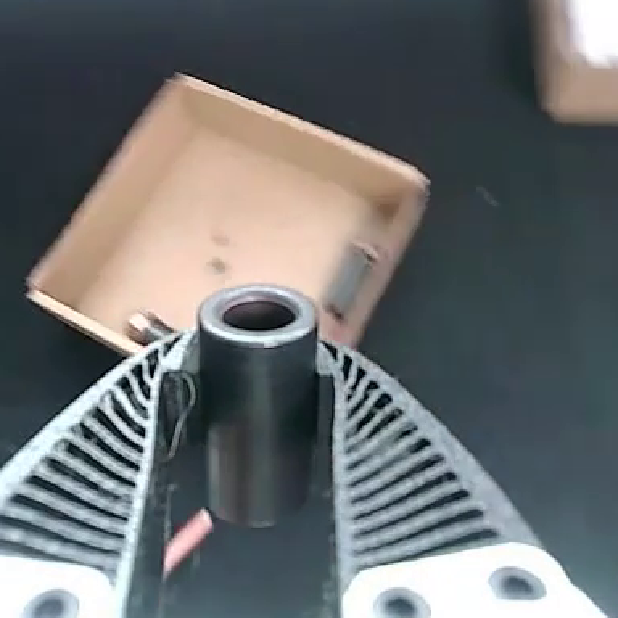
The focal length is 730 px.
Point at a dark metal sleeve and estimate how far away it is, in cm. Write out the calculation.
Position in the image: (247, 482)
Edge pixels: (256, 287), (262, 525)
Apparent size = √((262 − 256)² + (525 − 287)²) = 238 px
True size ≈ 4.1 cm
Distance = focal length × true size ÷ apparent size = 730 × 4.1 ÷ 238 = 12.6 cm
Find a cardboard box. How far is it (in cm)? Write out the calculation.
Position in the image: (224, 192)
Edge pixels: (101, 175), (371, 312)
Apparent size = √((371 − 101)² + (312 − 175)²) = 303 px
True size ≈ 17.0 cm
Distance = focal length × true size ÷ apparent size = 730 × 17.0 ÷ 303 = 41.0 cm
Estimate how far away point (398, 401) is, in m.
0.109
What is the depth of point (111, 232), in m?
0.430
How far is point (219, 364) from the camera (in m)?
0.117
